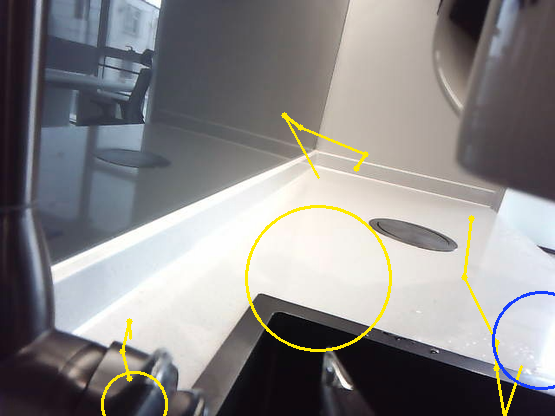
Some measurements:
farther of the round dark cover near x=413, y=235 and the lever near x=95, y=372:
The round dark cover.
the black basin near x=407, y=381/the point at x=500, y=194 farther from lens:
The point at x=500, y=194.
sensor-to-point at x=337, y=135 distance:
126.7 cm.
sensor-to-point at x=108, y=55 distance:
31.2 cm.
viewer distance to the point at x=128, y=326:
32.8 cm.
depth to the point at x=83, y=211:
32.7 cm.
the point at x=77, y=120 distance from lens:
29.6 cm.
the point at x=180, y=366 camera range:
29.4 cm.
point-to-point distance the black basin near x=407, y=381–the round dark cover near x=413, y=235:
43.7 cm.
